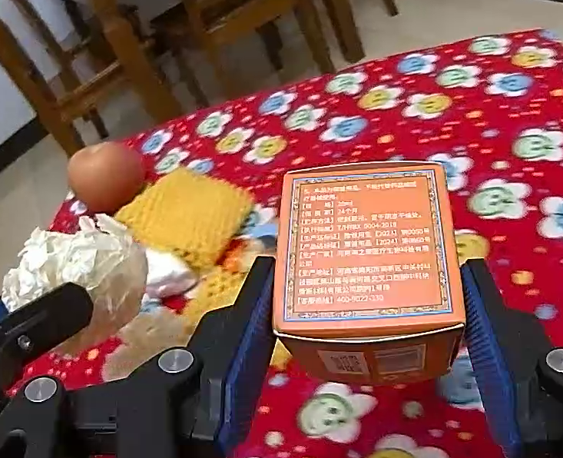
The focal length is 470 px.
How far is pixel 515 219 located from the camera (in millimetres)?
263

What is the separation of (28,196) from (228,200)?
1.990 meters

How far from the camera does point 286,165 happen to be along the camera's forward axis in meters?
0.392

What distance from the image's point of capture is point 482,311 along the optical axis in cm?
9.2

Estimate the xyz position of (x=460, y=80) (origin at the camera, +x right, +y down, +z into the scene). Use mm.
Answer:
(157, -130, 384)

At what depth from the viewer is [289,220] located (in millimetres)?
124

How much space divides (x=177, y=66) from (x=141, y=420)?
5.462ft

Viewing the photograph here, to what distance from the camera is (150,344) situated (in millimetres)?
261

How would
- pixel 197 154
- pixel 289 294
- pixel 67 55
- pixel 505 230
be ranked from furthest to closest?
pixel 67 55
pixel 197 154
pixel 505 230
pixel 289 294

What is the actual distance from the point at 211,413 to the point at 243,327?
2.3cm

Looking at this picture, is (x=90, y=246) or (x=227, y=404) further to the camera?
(x=90, y=246)

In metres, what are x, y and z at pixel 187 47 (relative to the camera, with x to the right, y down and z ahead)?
(-0.289, -0.515, 1.305)

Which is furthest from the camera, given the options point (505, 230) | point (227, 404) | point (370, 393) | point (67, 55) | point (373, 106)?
point (67, 55)

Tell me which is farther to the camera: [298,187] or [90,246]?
[90,246]

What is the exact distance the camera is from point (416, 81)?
408mm

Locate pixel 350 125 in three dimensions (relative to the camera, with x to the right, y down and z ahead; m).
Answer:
(0.059, -0.088, 0.397)

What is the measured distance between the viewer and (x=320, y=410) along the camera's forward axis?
237mm

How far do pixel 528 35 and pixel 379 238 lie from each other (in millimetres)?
396

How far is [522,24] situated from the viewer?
141.5 centimetres

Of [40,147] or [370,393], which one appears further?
[40,147]

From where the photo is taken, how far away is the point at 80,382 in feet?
1.035

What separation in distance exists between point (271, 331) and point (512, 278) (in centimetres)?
18.0

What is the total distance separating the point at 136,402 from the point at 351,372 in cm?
6.7
